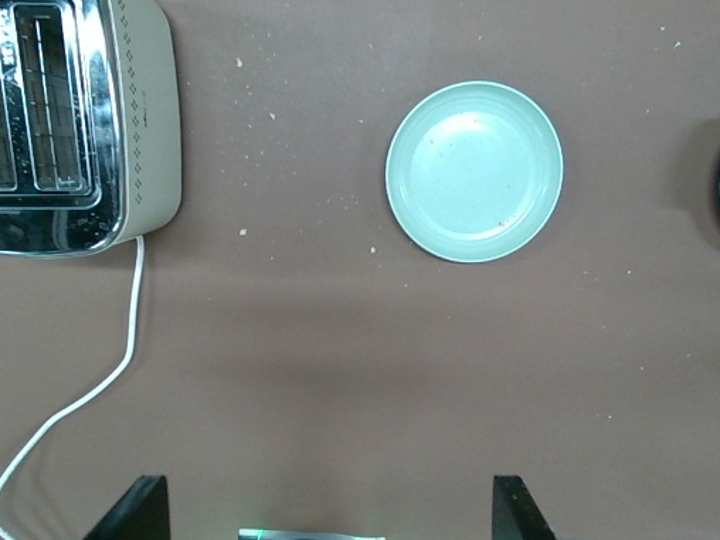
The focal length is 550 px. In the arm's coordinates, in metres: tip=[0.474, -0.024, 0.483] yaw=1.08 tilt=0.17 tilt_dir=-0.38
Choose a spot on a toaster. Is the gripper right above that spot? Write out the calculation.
Toaster: pixel (46, 78)
Where the gripper would land: (350, 228)
Gap right in the image ≈ -0.241 m
Gap up in the image ≈ 0.154 m
Image right, in the arm's axes = (cos(yaw), sin(yaw)) = (cos(1.08), sin(1.08)) = (0.471, 0.882)
Image up, in the arm's axes = (-sin(yaw), cos(yaw)) = (-0.882, 0.471)
Move = gap right * image right + gap up * image up = -0.241 * (0.471, 0.882) + 0.154 * (-0.882, 0.471) = (-0.249, -0.140) m
Goal = tip + move = (0.474, -0.024) + (-0.249, -0.140) = (0.225, -0.164) m
Length of the move = sqrt((-0.249)^2 + (-0.140)^2) = 0.286 m
Lined up (within 0.02 m)? 0.286 >= 0.02, so no
